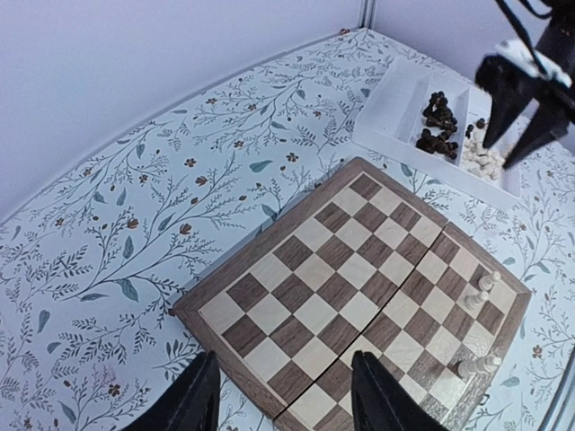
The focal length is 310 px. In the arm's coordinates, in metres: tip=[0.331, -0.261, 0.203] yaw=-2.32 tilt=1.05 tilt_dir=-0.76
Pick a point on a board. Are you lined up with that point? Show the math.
Board: pixel (362, 268)
Going straight down, the gripper lands at: (282, 385)
Error right in the image ≈ 0.080 m
Error up in the image ≈ 0.111 m
Image right, in the arm's axes = (cos(yaw), sin(yaw)) = (cos(-2.32), sin(-2.32)) = (-0.681, -0.732)
Image up, in the arm's axes = (-sin(yaw), cos(yaw)) = (0.732, -0.681)
Move = error right * image right + error up * image up = 0.080 * (-0.681, -0.732) + 0.111 * (0.732, -0.681) = (0.027, -0.134) m
Goal = tip + move = (0.331, -0.261) + (0.027, -0.134) = (0.358, -0.395) m
Distance to move = sqrt(0.027^2 + (-0.134)^2) = 0.137 m
Lined up (within 0.02 m)? 0.137 >= 0.02, so no
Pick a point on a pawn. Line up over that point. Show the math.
Pawn: pixel (490, 280)
Going straight down, the gripper lands at: (282, 385)
Error right in the image ≈ 0.225 m
Error up in the image ≈ 0.085 m
Image right, in the arm's axes = (cos(yaw), sin(yaw)) = (cos(-2.32), sin(-2.32)) = (-0.681, -0.732)
Image up, in the arm's axes = (-sin(yaw), cos(yaw)) = (0.732, -0.681)
Move = error right * image right + error up * image up = 0.225 * (-0.681, -0.732) + 0.085 * (0.732, -0.681) = (-0.091, -0.223) m
Goal = tip + move = (0.331, -0.261) + (-0.091, -0.223) = (0.240, -0.484) m
Distance to move = sqrt((-0.091)^2 + (-0.223)^2) = 0.241 m
Already lined up (within 0.02 m)? 0.241 >= 0.02, so no
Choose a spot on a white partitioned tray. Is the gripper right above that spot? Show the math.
White partitioned tray: pixel (390, 123)
Going straight down, the gripper lands at: (282, 385)
Error right in the image ≈ 0.172 m
Error up in the image ≈ 0.366 m
Image right, in the arm's axes = (cos(yaw), sin(yaw)) = (cos(-2.32), sin(-2.32)) = (-0.681, -0.732)
Image up, in the arm's axes = (-sin(yaw), cos(yaw)) = (0.732, -0.681)
Move = error right * image right + error up * image up = 0.172 * (-0.681, -0.732) + 0.366 * (0.732, -0.681) = (0.151, -0.375) m
Goal = tip + move = (0.331, -0.261) + (0.151, -0.375) = (0.482, -0.636) m
Distance to move = sqrt(0.151^2 + (-0.375)^2) = 0.404 m
Lined up (within 0.02 m)? 0.404 >= 0.02, so no
